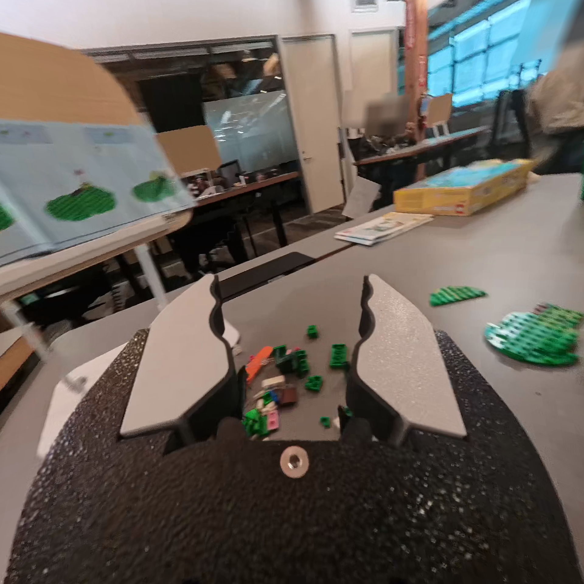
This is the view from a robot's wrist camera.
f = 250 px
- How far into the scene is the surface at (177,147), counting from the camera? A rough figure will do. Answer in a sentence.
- Measured from the camera, the surface at (177,147) is 54 in away.
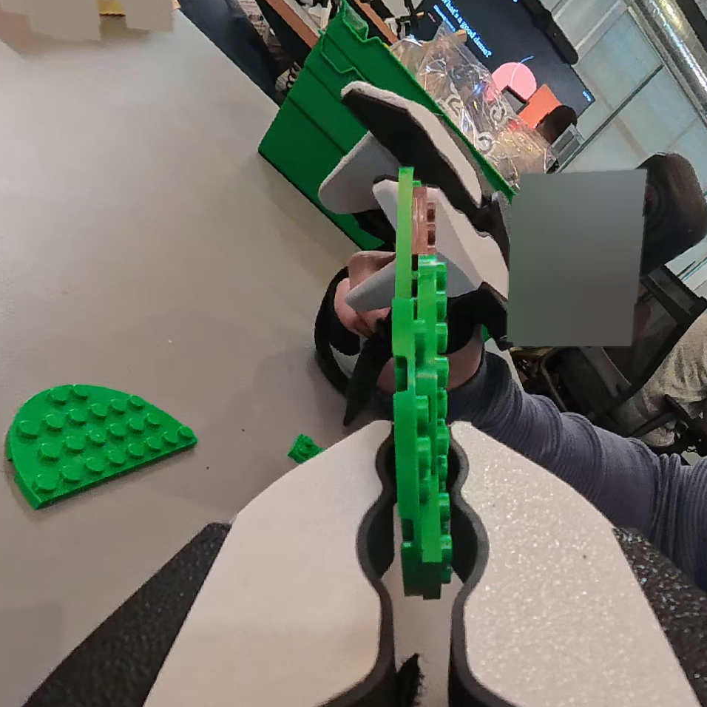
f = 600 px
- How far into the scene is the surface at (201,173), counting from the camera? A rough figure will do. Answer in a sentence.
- Measured from the camera, the surface at (201,173) is 17 in away.
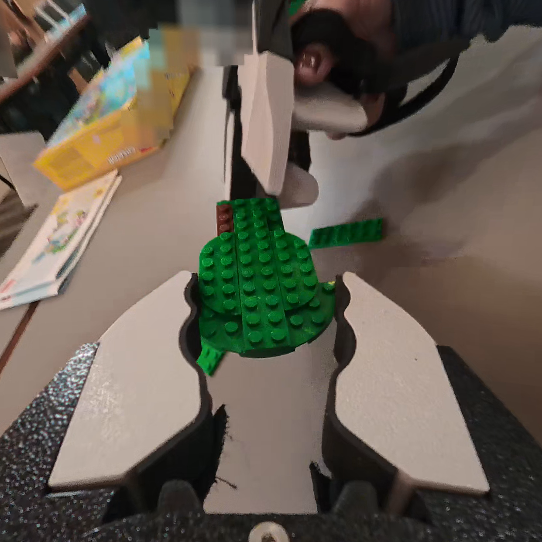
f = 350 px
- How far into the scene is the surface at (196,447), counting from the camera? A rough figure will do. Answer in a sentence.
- Measured from the camera, the surface at (196,447) is 3 in away.
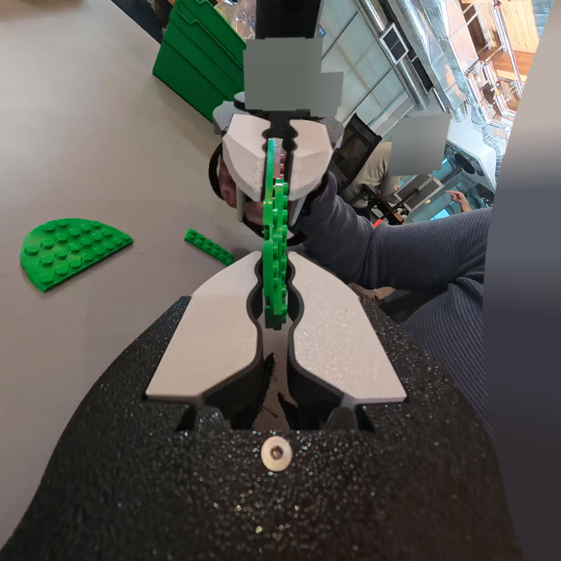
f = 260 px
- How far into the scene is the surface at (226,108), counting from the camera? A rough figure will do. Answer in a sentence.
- Measured from the camera, the surface at (226,108) is 7 in away.
